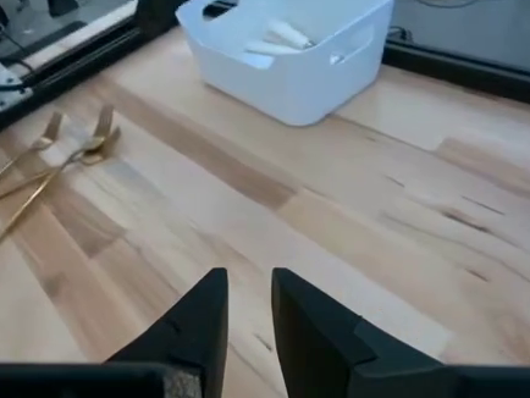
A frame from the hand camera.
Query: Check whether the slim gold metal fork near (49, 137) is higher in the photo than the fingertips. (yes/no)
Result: Yes.
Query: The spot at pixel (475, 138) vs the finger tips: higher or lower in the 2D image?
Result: Higher.
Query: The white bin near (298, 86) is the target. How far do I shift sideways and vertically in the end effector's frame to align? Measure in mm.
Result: right by 64, up by 42
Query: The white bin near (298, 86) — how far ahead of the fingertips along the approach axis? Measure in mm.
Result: 270
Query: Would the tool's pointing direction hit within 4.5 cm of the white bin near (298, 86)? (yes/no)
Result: No.
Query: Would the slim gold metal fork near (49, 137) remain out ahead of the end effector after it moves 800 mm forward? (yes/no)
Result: No.
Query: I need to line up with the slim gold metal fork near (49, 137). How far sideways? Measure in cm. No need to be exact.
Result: left by 21
